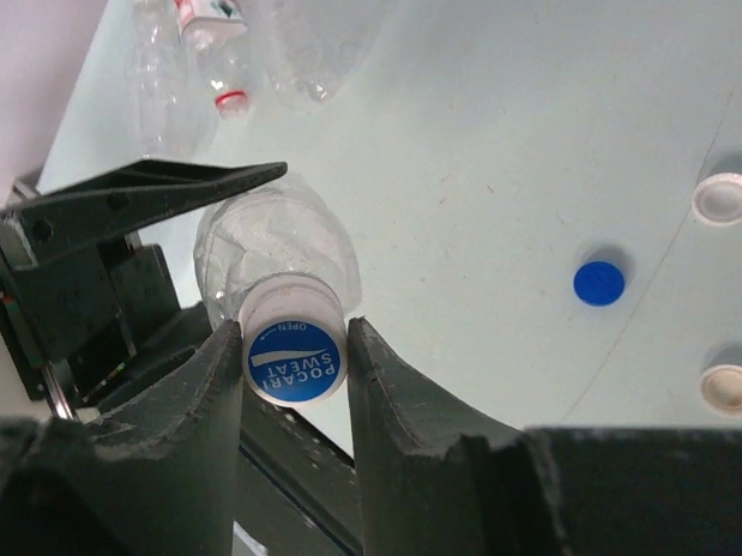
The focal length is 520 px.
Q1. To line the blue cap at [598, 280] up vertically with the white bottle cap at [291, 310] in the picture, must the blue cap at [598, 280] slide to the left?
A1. yes

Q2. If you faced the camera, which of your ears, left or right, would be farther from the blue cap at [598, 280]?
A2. right

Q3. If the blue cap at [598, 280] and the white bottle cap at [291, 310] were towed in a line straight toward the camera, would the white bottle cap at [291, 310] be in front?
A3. yes

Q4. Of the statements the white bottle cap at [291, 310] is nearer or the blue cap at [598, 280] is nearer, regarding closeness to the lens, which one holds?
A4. the white bottle cap is nearer

